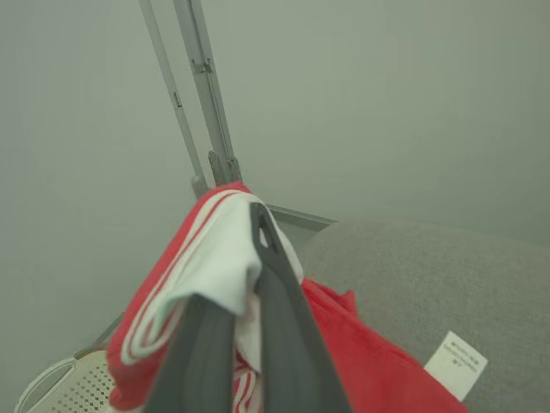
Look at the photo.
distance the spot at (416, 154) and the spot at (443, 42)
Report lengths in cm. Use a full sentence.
The spot at (416, 154) and the spot at (443, 42) sit about 20.0 cm from each other.

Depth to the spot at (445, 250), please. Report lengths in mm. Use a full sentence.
The camera sees the spot at (445, 250) at a depth of 342 mm.

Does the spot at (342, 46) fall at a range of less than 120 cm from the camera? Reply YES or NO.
YES.

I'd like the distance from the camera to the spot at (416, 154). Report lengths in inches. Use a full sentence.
The camera sees the spot at (416, 154) at a depth of 23.0 in.

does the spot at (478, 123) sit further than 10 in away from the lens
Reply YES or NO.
YES.

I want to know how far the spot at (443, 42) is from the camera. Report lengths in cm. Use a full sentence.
The range from the camera to the spot at (443, 42) is 45.8 cm.

